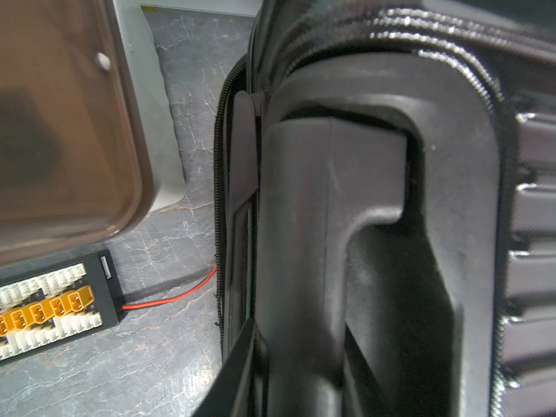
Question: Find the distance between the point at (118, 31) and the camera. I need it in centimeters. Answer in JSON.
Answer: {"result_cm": 11.0}

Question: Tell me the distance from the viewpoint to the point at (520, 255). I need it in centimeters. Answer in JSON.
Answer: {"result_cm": 7.5}

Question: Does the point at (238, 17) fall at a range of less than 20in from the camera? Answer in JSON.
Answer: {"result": true}

